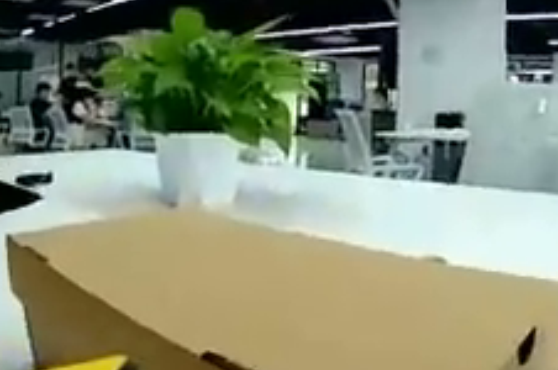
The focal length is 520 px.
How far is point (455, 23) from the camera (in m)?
5.757
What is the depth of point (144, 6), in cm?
555.2
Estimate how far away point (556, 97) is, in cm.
114.0
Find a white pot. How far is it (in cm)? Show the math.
Location: (198, 164)
Edges: (159, 170), (238, 170)
Span in pixels = 238 − 159 = 79 px
Actual span ≈ 13.8 cm
Distance = focal length × actual span ÷ span in pixels = 520 × 13.8 ÷ 79 = 90.8 cm
